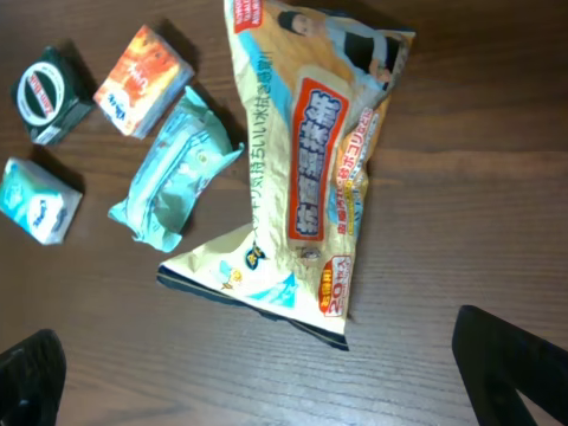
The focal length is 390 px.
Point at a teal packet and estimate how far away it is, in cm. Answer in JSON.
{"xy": [191, 154], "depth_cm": 27.7}
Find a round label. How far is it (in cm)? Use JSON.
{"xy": [40, 92], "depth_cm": 34.1}
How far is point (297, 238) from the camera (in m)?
0.200
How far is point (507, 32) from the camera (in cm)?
24.3
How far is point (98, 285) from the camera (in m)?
0.350
